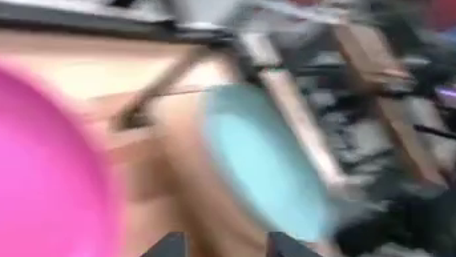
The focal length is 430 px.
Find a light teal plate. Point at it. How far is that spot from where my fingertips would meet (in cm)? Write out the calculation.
Where the fingertips would meet: at (232, 251), depth ≈ 11.0 cm
Light teal plate: at (262, 164), depth ≈ 46.6 cm
Forward = object depth - fingertip depth = 46.6 - 11.0 = 35.6 cm
Right of the fingertips ≈ 6.5 cm
Down from the fingertips ≈ -3.2 cm
Total distance = √(forward² + right² + down²) = √(35.6² + 6.5² + (-3.2)²) = 36.3 cm
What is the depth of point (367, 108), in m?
1.508
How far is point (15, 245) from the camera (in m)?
0.295
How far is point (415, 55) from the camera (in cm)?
147.8
